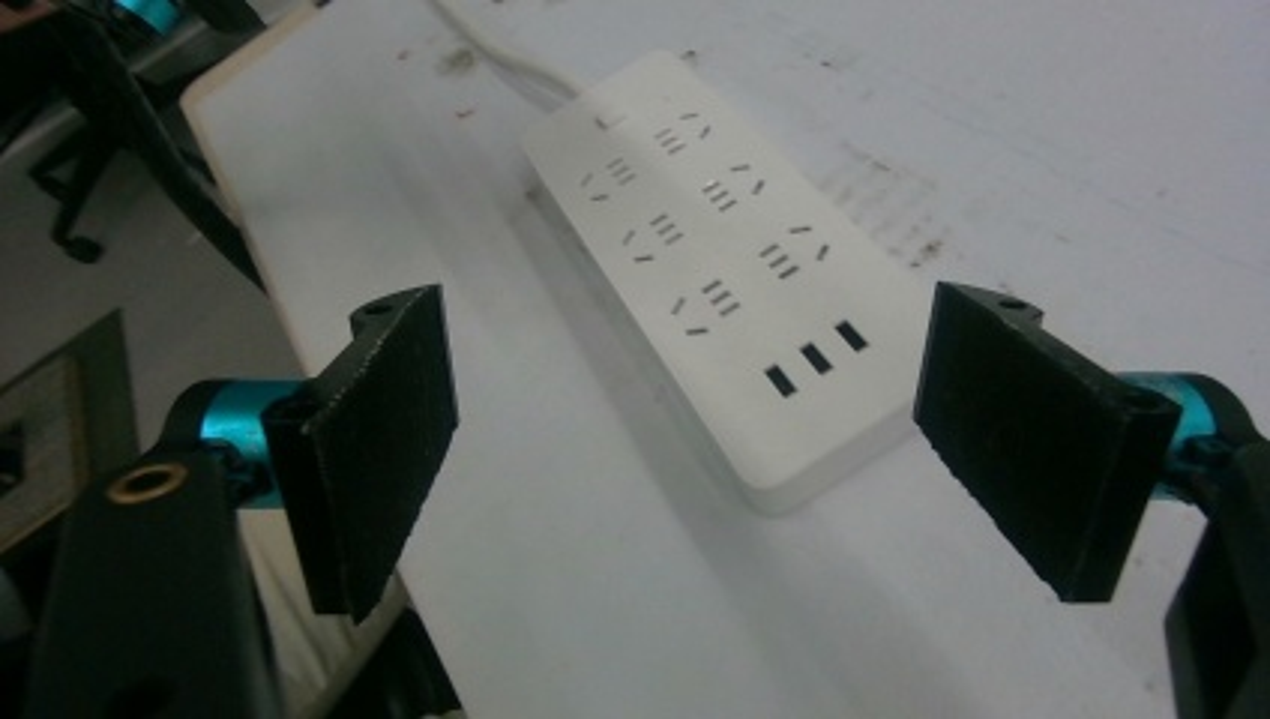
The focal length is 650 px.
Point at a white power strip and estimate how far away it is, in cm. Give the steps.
Pixel: (774, 307)
Opposite edges: (643, 331), (834, 207)
Apparent span = sqrt((834 - 643)**2 + (331 - 207)**2) = 228 px
Physical span ~ 8.5 cm
Distance = focal length * physical span / apparent span = 650 * 8.5 / 228 = 24.2 cm
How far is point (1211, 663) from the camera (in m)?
0.062
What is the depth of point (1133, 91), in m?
0.263
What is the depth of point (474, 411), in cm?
28.0
